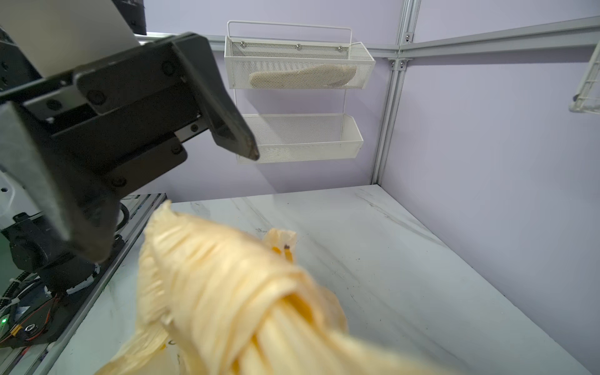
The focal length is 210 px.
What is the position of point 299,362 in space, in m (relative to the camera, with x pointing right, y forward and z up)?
(0.001, 0.060, -0.048)

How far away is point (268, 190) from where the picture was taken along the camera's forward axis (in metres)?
0.724

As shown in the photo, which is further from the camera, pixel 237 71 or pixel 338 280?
pixel 237 71

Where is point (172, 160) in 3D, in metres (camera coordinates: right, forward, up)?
(-0.091, 0.154, 0.015)

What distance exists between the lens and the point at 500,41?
1.192 ft

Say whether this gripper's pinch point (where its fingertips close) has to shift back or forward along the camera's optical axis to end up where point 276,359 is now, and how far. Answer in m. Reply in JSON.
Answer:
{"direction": "back", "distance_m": 0.035}

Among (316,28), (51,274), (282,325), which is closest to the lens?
(282,325)

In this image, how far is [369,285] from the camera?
1.292 feet

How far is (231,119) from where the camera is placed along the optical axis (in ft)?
0.344

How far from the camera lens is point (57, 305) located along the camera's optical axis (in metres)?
0.341

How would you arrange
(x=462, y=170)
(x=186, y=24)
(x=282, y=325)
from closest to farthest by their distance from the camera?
(x=282, y=325) → (x=462, y=170) → (x=186, y=24)

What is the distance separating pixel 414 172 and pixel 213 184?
612mm

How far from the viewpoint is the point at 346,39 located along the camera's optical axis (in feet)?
1.888

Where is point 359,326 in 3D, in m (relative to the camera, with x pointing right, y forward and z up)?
(0.098, 0.328, -0.213)

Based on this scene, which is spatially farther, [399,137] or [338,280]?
[399,137]

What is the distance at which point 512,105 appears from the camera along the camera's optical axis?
1.213ft

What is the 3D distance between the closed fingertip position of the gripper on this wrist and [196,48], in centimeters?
13.9

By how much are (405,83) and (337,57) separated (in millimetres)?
223

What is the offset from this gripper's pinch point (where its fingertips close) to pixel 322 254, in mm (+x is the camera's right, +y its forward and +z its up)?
(57, 363, -99)

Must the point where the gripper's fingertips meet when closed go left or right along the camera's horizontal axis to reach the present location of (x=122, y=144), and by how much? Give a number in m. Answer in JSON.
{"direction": "left", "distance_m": 0.111}

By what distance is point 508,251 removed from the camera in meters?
0.386

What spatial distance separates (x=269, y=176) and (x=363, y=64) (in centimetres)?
40.8

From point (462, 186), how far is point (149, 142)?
57.1 cm

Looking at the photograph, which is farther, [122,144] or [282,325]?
[122,144]

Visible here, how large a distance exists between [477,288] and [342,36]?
623 millimetres

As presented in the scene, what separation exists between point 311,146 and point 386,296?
0.336 m

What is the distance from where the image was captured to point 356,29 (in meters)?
0.578
